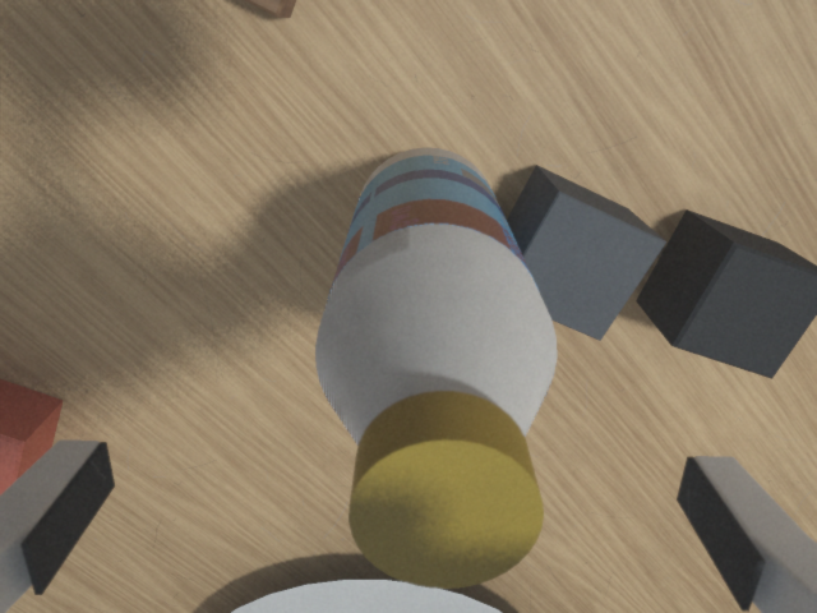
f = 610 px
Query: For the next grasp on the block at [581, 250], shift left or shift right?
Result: right
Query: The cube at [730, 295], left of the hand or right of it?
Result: right
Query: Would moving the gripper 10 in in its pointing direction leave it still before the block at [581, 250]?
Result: no
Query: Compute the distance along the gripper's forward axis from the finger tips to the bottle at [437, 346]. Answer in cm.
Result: 1 cm
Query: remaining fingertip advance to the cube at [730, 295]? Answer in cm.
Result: 10 cm
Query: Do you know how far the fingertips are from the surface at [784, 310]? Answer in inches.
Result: 7 in
